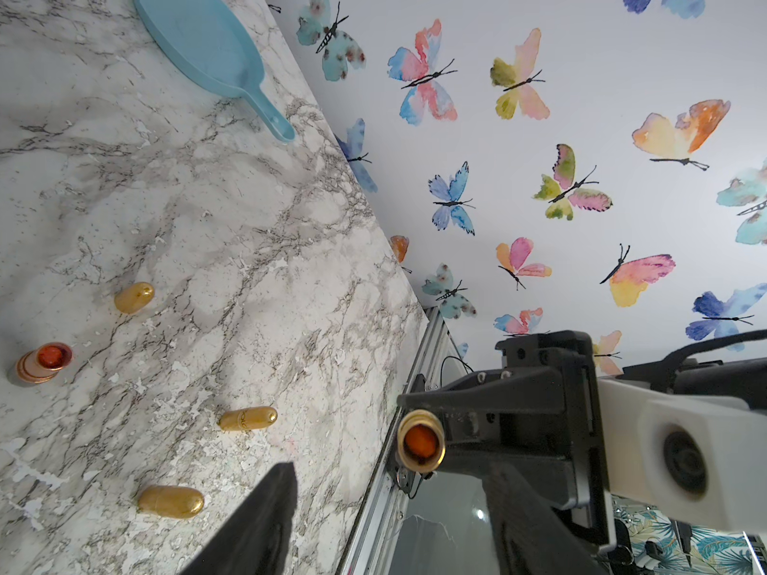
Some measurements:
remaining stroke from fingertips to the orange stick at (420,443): 2.6cm.
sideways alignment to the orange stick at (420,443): Right 1.2cm.
